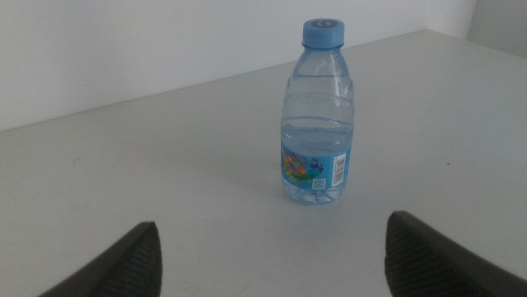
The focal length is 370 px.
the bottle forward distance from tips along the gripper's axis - 7.9 in
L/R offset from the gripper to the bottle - 1.6 in to the right
